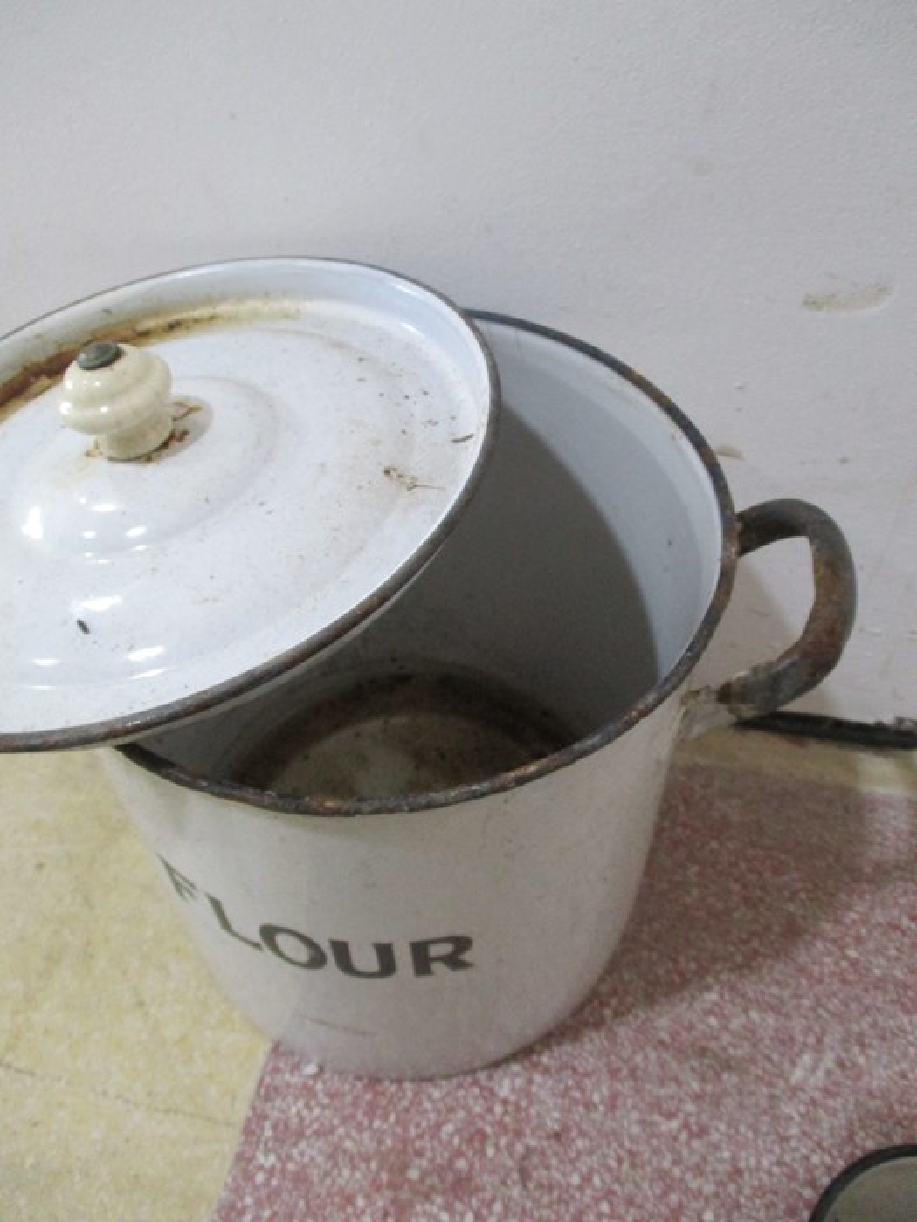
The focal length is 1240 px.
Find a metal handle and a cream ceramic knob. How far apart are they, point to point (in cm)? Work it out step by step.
Metal handle: pixel (816, 629), depth ≈ 48.8 cm
Cream ceramic knob: pixel (119, 398), depth ≈ 47.7 cm
Difference across the image ≈ 28.5 cm
Depth difference = 48.8 - 47.7 = 1.1 cm
Straight-line distance = √(difference across the image² + depth difference²) = √(28.5² + 1.1²) = 28.5 cm
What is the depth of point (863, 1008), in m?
0.69
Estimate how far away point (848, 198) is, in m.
0.56
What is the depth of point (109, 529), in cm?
49.4
